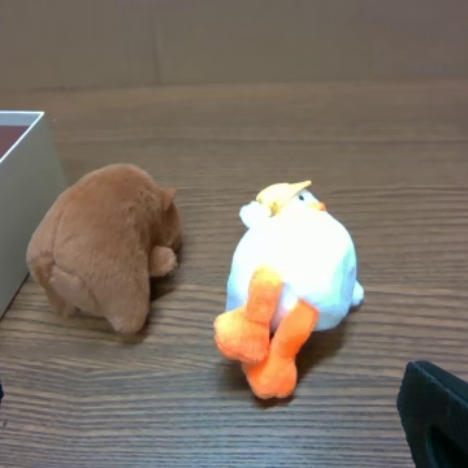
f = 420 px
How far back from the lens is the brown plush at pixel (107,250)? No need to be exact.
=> Close to 25 centimeters.
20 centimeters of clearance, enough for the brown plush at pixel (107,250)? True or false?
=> True.
